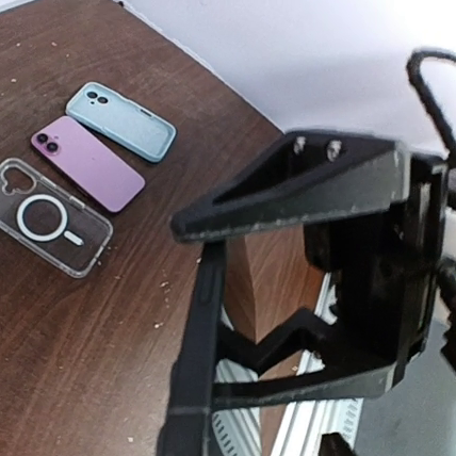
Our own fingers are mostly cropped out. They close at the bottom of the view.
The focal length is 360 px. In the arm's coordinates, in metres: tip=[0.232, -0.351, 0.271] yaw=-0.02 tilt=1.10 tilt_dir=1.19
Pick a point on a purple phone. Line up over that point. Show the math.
Purple phone: at (65, 143)
Where the gripper would land: (102, 445)
Error right in the image ≈ -0.126 m
Error up in the image ≈ 0.311 m
Image right, in the arm's axes = (cos(yaw), sin(yaw)) = (cos(-0.02), sin(-0.02)) = (1.000, -0.020)
Image up, in the arm's axes = (-sin(yaw), cos(yaw)) = (0.020, 1.000)
Move = error right × image right + error up × image up = -0.126 × (1.000, -0.020) + 0.311 × (0.020, 1.000) = (-0.120, 0.314) m
New position = tip + move = (0.232, -0.351) + (-0.120, 0.314) = (0.112, -0.037) m
Distance to move = √((-0.120)² + 0.314²) = 0.336 m
Lined up before the move (within 0.02 m)? 0.336 ≥ 0.02, so no
